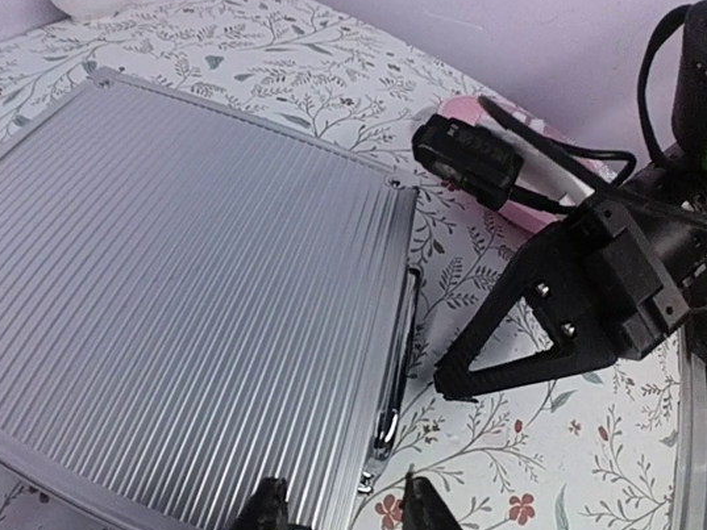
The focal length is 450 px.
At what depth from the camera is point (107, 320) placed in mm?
138

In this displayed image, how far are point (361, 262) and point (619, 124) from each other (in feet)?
1.771

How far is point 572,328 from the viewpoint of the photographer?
0.177 meters

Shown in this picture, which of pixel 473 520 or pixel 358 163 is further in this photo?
pixel 358 163

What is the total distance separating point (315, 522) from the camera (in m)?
0.117

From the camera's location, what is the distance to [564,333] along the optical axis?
180mm

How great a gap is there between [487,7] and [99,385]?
0.626 meters

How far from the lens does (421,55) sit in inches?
21.28

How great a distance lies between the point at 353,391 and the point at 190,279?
0.072 metres

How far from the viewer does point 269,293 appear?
0.167 metres

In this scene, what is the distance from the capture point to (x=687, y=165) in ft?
0.551

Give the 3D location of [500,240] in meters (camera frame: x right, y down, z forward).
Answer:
(0.113, -0.019, 0.332)

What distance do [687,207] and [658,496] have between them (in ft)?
0.635

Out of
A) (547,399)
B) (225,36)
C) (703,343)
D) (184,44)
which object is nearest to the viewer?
(547,399)

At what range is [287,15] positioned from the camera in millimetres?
511

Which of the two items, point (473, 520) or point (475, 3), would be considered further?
point (475, 3)

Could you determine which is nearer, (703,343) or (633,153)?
(703,343)

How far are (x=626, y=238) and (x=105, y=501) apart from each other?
0.646 feet

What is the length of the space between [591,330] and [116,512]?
18.7 cm

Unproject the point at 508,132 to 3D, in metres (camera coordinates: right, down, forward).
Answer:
(0.073, -0.063, 0.197)

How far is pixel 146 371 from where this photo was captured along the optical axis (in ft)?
0.434

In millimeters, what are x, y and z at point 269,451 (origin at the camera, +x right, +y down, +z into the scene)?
(-26, 58, 129)

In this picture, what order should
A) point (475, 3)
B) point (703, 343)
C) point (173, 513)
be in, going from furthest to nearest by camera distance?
point (475, 3) > point (703, 343) > point (173, 513)
